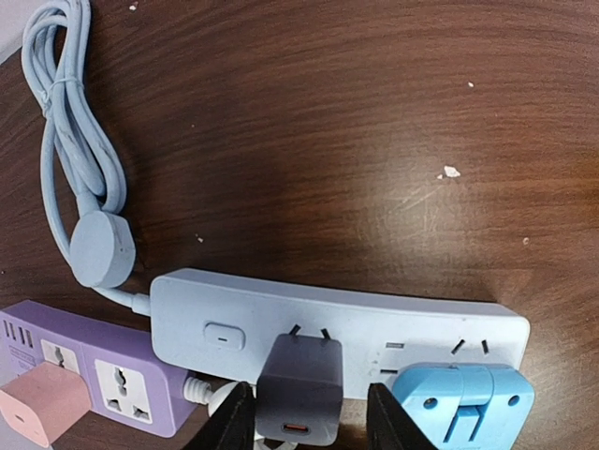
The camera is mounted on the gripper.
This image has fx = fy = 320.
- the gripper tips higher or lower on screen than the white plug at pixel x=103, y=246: lower
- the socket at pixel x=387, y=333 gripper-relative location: 3.1 centimeters to the right, 0.2 centimeters up and 3.0 centimeters forward
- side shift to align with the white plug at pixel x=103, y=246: 9.4 centimeters to the left
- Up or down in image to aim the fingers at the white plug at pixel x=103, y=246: up
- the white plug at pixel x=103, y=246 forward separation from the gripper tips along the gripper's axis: 4.6 centimeters
